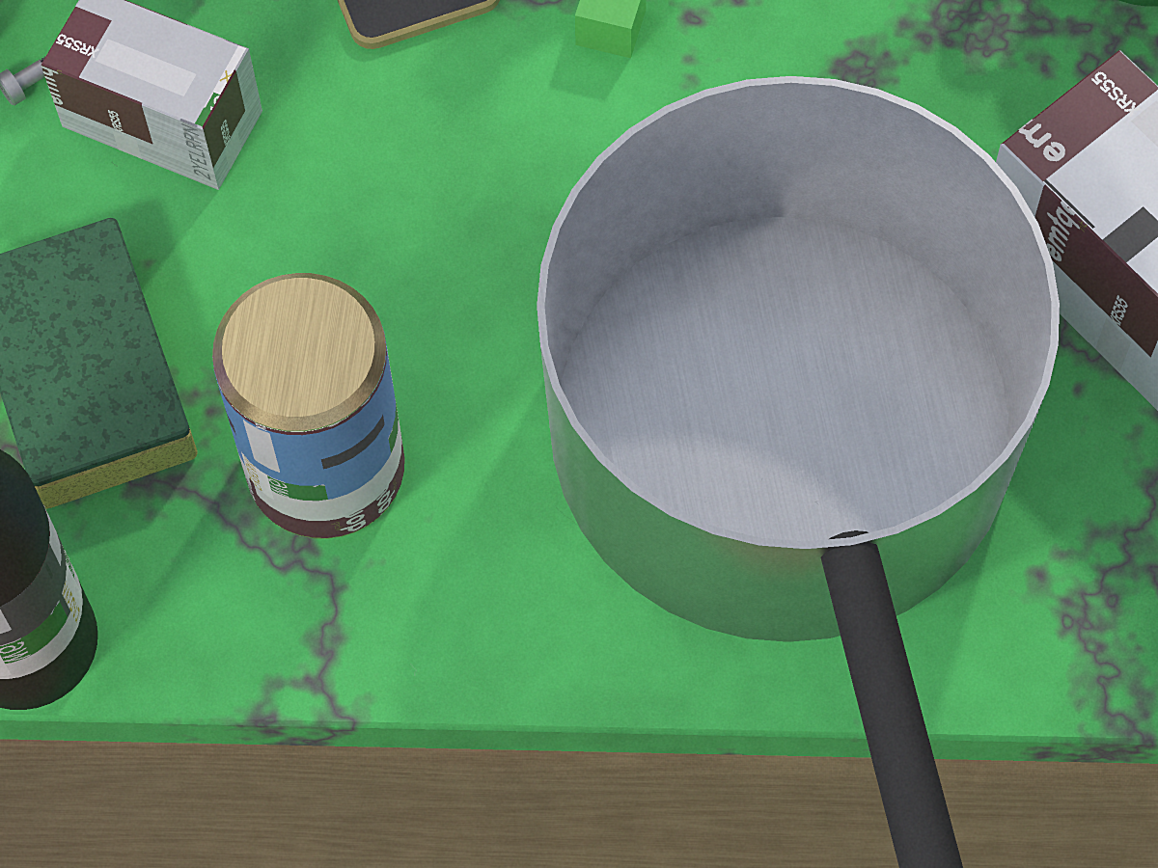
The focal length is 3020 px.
So how far away from us is the pot @ (799, 378) in this picture?
A: 4.2ft B: 2.5ft
Answer: A
For the log: distance between the sponge @ (85, 366) and the spot at pixel (836, 92)?
A: 1.1ft B: 0.3ft C: 0.2ft D: 0.6ft
Answer: A
What distance separates the box @ (153, 88) from the camera?
A: 2.0ft B: 4.1ft
Answer: B
Along the viewing direction, how far away is the can @ (311, 403)?
A: 1.8ft B: 3.7ft C: 0.8ft
Answer: B
Estimate the distance that separates the can @ (311, 403) and the pot @ (799, 378).
A: 0.8ft B: 1.5ft
Answer: A
